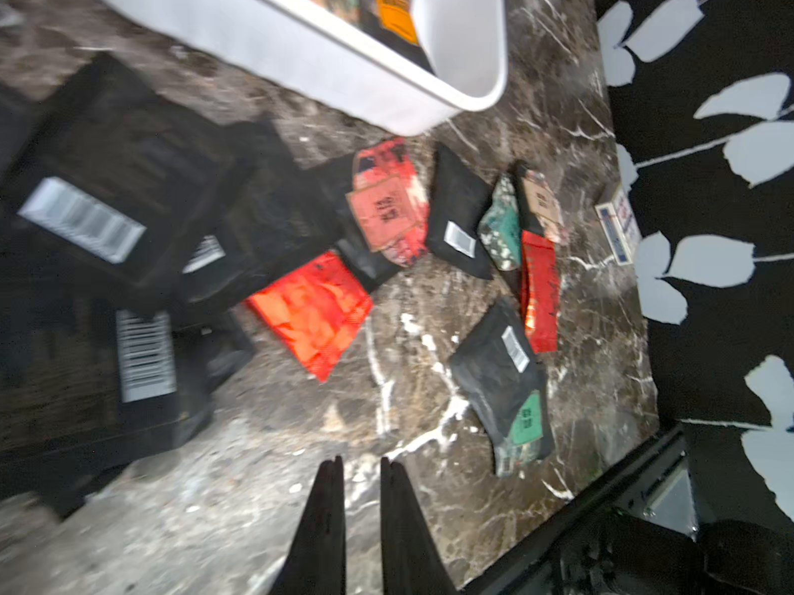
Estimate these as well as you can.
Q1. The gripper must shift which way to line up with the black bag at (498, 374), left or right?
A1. right

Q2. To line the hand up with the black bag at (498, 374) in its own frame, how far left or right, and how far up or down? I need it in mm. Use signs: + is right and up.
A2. [101, -92]

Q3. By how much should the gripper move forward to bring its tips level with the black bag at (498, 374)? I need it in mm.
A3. 147

